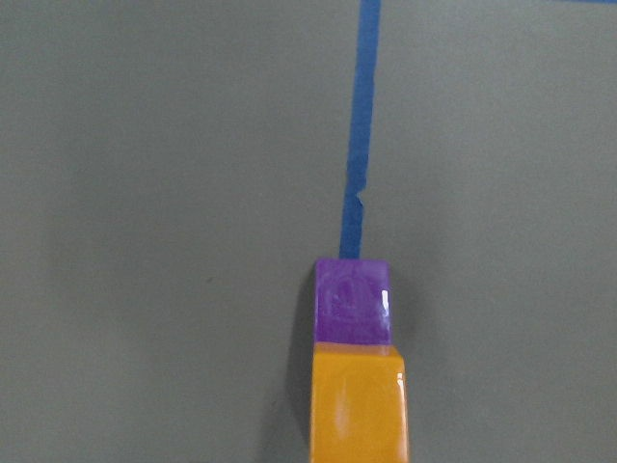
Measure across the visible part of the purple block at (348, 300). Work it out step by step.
True span ≈ 3.0 cm
Edges: (315, 300), (387, 302)
Span in the image = √((387 − 315)² + (302 − 300)²) = 72 px
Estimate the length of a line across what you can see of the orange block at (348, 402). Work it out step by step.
True span ≈ 3.1 cm
Edges: (311, 402), (405, 402)
Span in the image = 405 − 311 = 94 px
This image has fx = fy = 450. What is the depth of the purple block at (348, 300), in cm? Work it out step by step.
Distance = focal length × true span / span in the image = 450 × 3.0 / 72 = 18.8 cm
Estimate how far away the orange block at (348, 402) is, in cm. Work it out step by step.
Distance = focal length × true span / span in the image = 450 × 3.1 / 94 = 14.8 cm
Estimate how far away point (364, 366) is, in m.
0.153
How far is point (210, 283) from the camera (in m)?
0.214
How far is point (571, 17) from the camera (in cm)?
21.0
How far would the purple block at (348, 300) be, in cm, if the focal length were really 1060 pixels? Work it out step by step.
Distance = focal length × true span / span in the image = 1060 × 3.0 / 72 = 44.2 cm
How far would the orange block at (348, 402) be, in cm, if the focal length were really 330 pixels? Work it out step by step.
Distance = focal length × true span / span in the image = 330 × 3.1 / 94 = 10.9 cm
